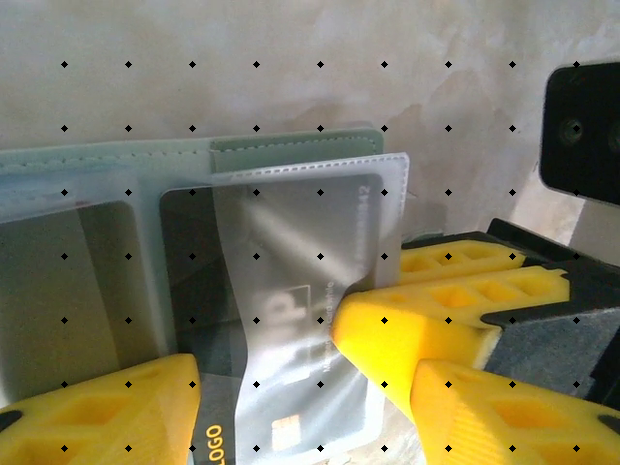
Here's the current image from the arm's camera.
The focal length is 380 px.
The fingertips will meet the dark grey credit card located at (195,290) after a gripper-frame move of 2.5 cm to the left, 2.4 cm up and 0.0 cm forward.
